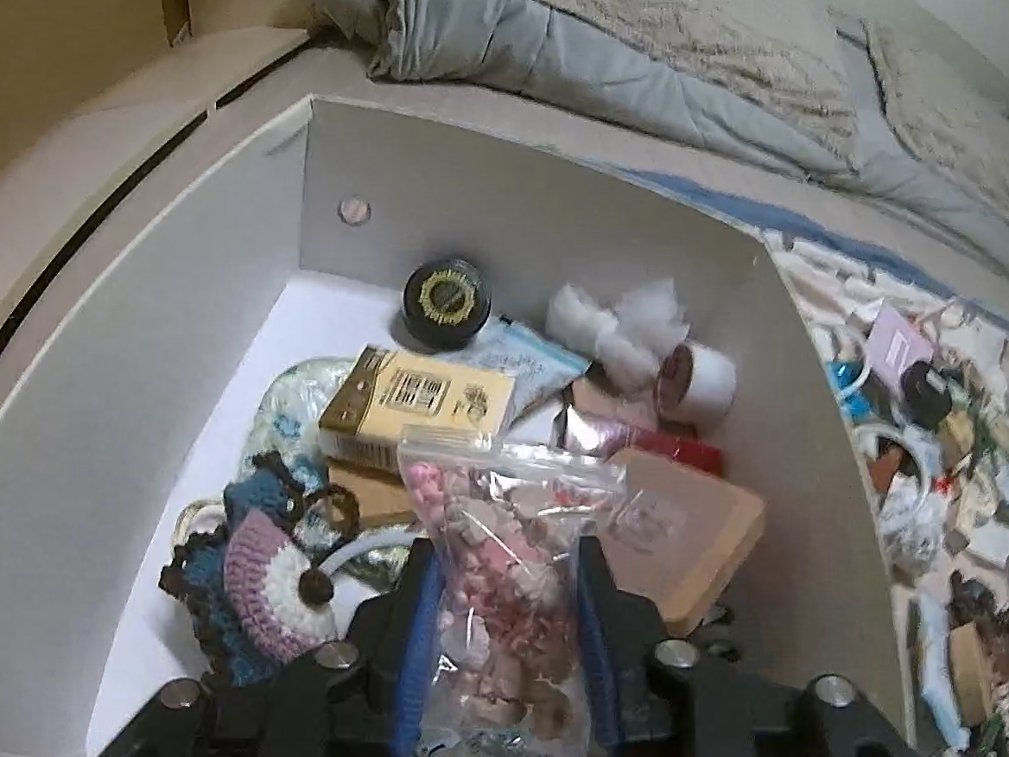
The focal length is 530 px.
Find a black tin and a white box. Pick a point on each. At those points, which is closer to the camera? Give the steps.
Black tin: pixel (446, 295), depth ~ 27.6 cm
White box: pixel (75, 381), depth ~ 11.4 cm
Depths: 11.4 < 27.6
Closer: white box
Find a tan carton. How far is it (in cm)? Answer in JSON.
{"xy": [415, 403], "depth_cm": 21.3}
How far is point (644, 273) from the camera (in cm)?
27.8
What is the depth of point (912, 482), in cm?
25.9
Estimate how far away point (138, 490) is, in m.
0.166
